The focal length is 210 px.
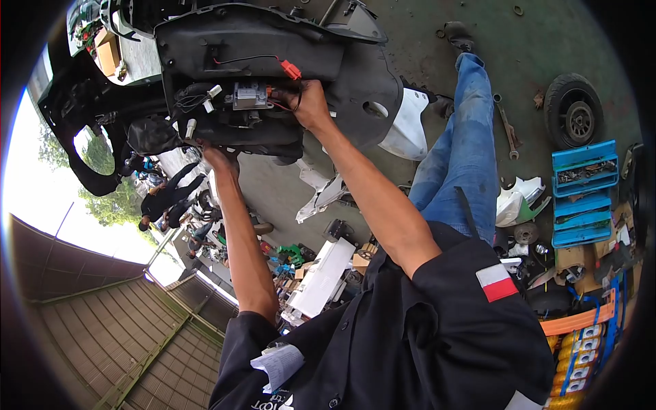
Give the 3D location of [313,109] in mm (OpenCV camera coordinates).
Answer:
(-27, -168, 352)

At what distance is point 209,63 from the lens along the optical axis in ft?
0.788

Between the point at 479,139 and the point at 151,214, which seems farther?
the point at 151,214

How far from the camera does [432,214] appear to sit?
0.436 meters

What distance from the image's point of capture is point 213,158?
0.378 m

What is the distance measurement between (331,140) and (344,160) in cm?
4.6

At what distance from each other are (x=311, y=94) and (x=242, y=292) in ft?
1.242

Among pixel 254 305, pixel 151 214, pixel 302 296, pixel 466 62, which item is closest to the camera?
pixel 254 305

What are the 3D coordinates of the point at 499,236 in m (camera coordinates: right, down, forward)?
(1.199, 0.231, 1.103)

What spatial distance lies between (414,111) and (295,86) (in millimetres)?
356

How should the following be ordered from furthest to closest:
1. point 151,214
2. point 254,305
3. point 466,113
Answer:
point 151,214
point 466,113
point 254,305

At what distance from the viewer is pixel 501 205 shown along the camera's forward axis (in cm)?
95.5

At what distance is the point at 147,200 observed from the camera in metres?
2.464

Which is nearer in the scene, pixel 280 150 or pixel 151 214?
pixel 280 150

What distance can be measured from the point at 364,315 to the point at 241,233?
267 millimetres

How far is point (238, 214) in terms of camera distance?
383 millimetres

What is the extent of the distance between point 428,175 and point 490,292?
58.7 centimetres

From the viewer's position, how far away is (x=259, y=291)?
341 millimetres

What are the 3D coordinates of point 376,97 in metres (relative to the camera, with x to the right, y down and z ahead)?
(0.104, -0.230, 0.409)

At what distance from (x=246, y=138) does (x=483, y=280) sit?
543mm

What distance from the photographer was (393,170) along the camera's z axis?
4.516 feet

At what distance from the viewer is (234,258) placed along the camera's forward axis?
35.6cm

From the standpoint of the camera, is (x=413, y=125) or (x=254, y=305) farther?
(x=413, y=125)
